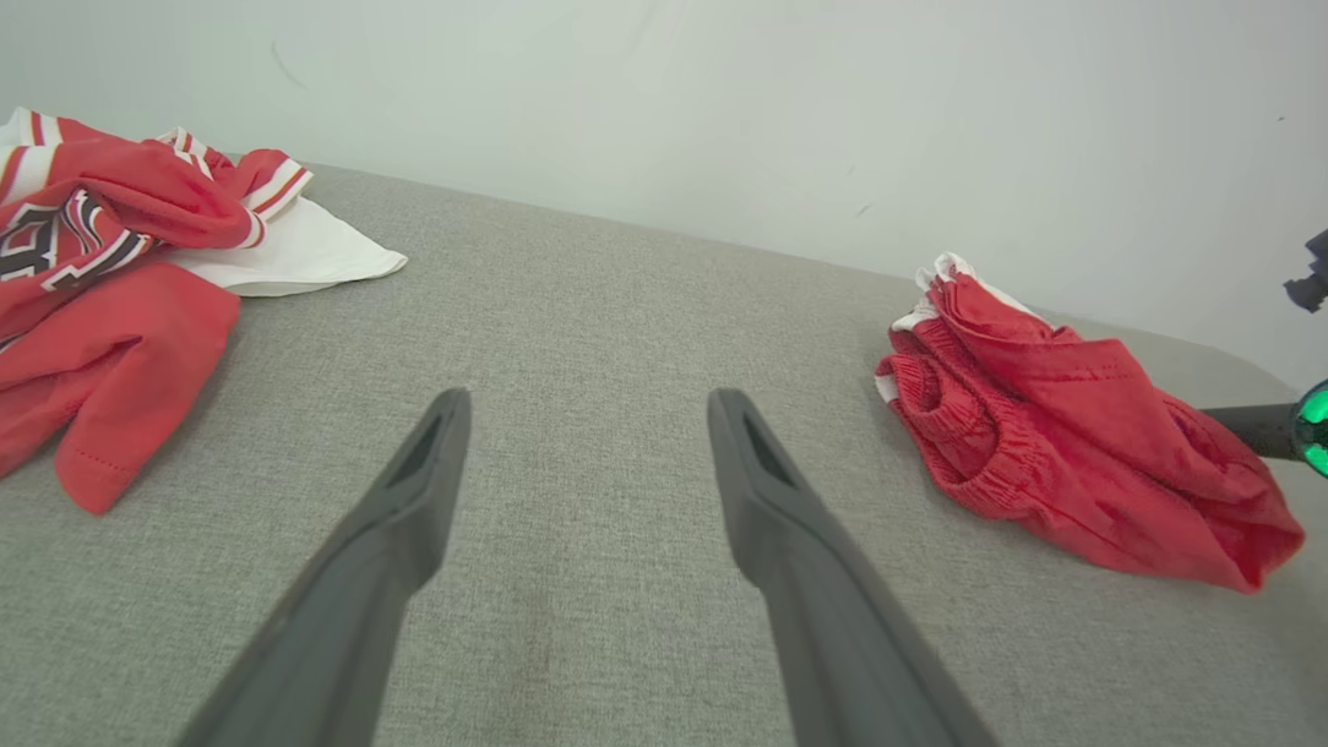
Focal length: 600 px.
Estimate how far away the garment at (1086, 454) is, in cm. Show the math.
Actual span ~ 8.0 cm
Edge pixels: (1042, 538), (1135, 362)
Apparent span = sqrt((1135 - 1042)**2 + (538 - 362)**2) = 199 px
Distance = focal length * actual span / apparent span = 600 * 8.0 / 199 = 24.1 cm
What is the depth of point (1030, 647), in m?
0.217
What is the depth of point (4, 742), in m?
0.140
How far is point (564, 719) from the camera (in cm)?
16.9
